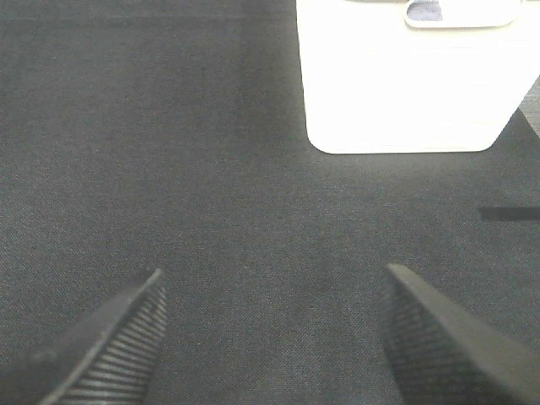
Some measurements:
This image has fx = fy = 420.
**Question:** Estimate the true distance between the white basket at pixel column 405, row 75 and pixel column 235, row 385. Use centimeters. No need to be exact.
**Answer:** About 30cm

**Question:** Along the viewing direction, how far away is pixel column 535, row 65 (centimeters)? No need to be exact.
**Answer:** About 38cm

**Question:** How far apart are pixel column 386, row 27 and pixel column 72, row 79 in real space, point to point (centimeters)? No need to be exact.
**Answer:** About 44cm

**Question:** How far is the white basket at pixel column 405, row 75 from me, looking through this camera (centimeters)? No need to be exact.
**Answer:** About 39cm

**Question:** Can you tell how far pixel column 386, row 27 is from the camera (centimeters)? No need to be exact.
**Answer:** About 35cm

